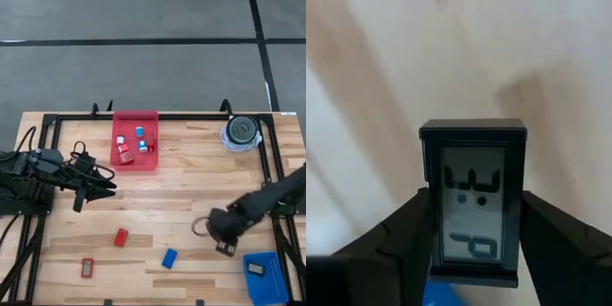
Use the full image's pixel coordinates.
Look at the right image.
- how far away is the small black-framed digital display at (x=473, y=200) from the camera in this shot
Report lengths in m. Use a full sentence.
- From where the picture was taken, the small black-framed digital display at (x=473, y=200) is about 0.097 m away.
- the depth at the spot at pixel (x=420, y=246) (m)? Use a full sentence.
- Measured from the camera, the spot at pixel (x=420, y=246) is 0.076 m away.
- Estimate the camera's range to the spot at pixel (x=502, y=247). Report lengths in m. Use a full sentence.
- The camera is separated from the spot at pixel (x=502, y=247) by 0.101 m.
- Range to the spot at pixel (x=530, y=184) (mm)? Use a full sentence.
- The depth of the spot at pixel (x=530, y=184) is 165 mm.
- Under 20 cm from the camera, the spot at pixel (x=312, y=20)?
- Yep
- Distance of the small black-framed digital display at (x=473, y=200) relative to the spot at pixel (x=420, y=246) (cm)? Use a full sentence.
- A string stretched from the spot at pixel (x=420, y=246) to the small black-framed digital display at (x=473, y=200) would measure 2.8 cm.
